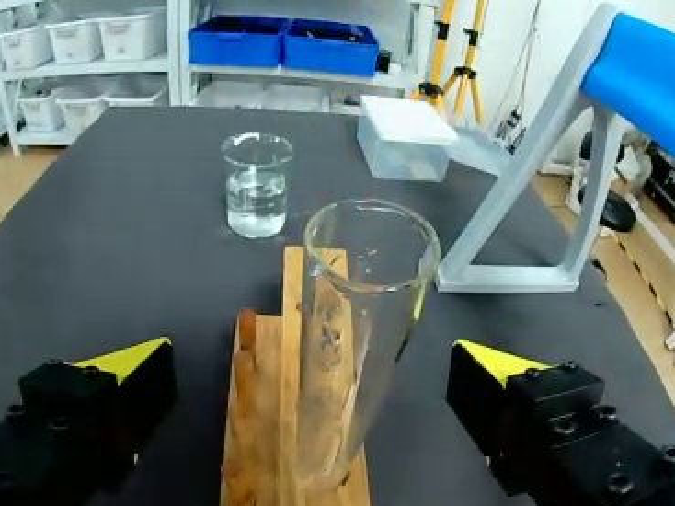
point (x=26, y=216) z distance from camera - 33 centimeters.
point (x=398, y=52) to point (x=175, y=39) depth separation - 60 centimeters.
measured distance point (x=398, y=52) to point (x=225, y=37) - 109 centimeters.
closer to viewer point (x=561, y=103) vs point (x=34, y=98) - Point (x=561, y=103).
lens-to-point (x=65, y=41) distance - 136 centimeters.
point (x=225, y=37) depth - 142 centimeters.
